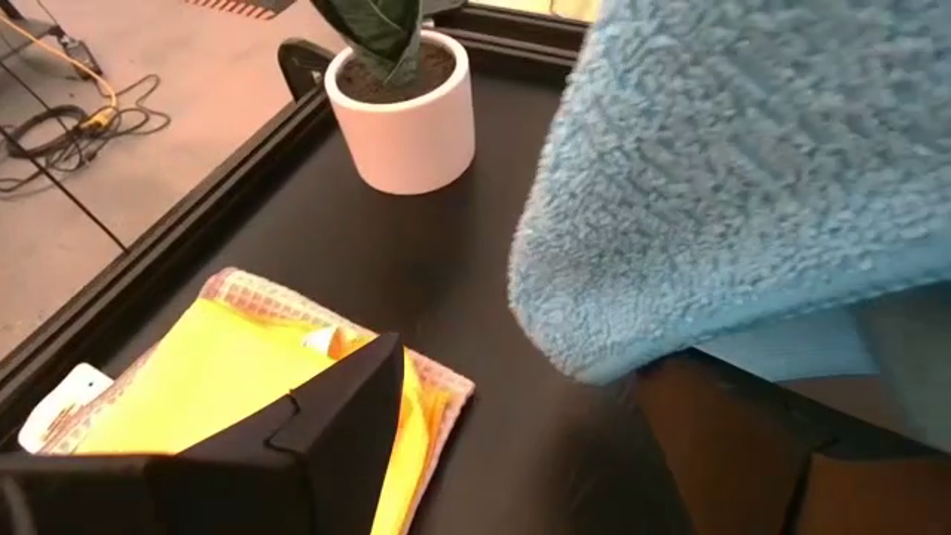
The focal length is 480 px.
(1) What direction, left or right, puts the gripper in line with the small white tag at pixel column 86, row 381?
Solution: left
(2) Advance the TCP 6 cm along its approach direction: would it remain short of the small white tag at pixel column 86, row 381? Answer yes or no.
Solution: yes
